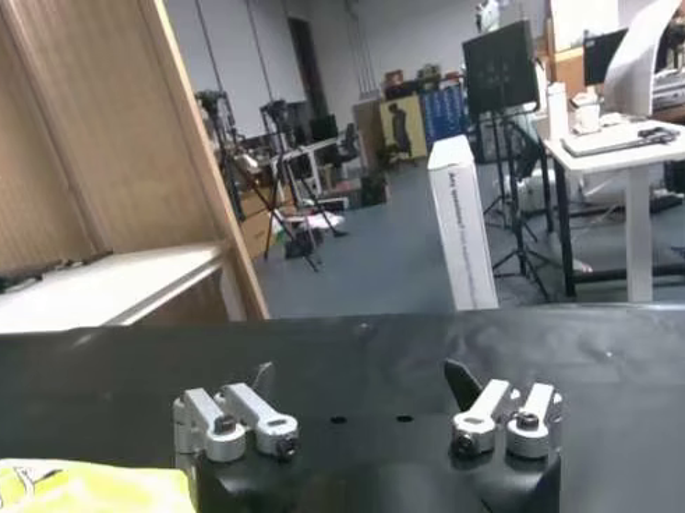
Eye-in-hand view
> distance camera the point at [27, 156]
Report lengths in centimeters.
It's 206.6 centimeters away.
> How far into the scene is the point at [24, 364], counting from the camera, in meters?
Somewhere near 0.775 meters.
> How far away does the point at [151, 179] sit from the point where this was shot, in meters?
Roughly 1.689 meters from the viewpoint.
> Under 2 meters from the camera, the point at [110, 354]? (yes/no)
Yes
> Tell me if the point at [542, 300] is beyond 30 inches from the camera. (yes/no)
Yes
